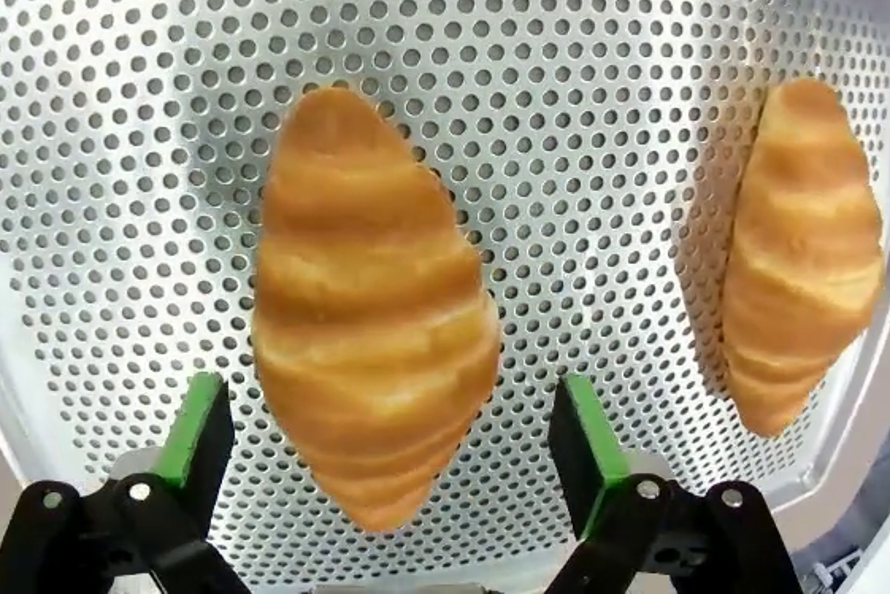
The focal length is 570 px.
Between the croissant located at (x=375, y=316) and the perforated tray, what's closest to the camera?

The croissant

How much jaw opening does the croissant located at (x=375, y=316) require?

0.063 m

